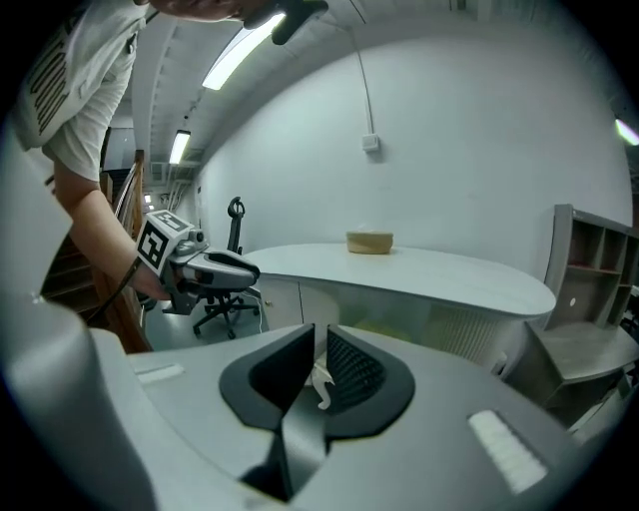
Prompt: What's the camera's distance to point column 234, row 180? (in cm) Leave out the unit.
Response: 166.4

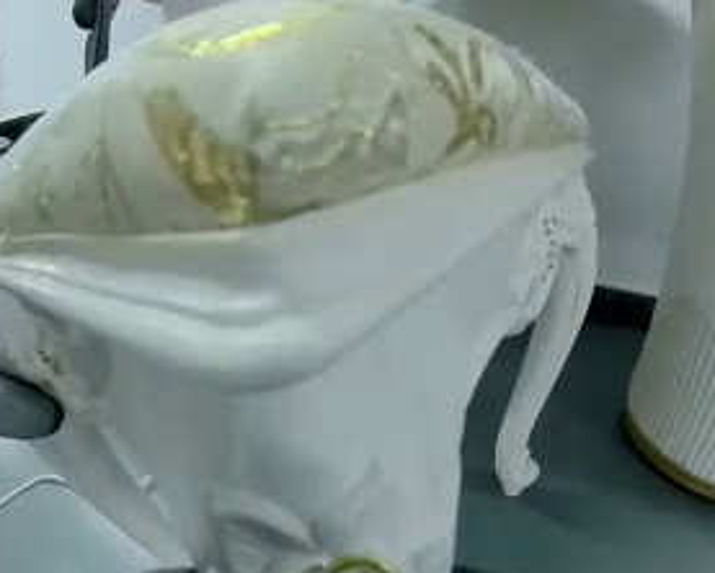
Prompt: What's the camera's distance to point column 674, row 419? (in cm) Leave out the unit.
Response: 42.3

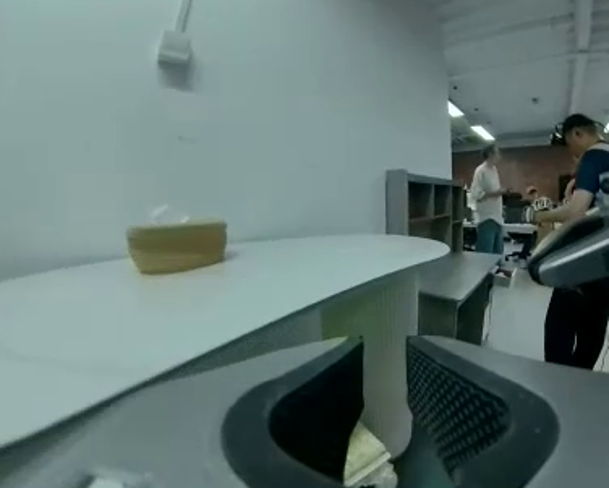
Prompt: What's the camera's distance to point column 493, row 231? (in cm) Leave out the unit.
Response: 226.8

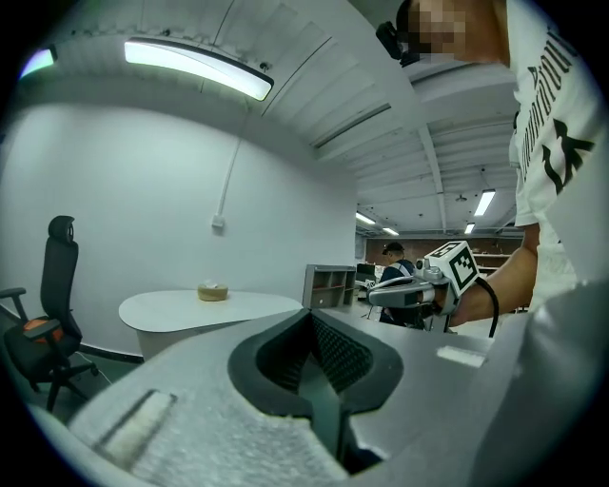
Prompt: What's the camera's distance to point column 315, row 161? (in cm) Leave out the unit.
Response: 177.9

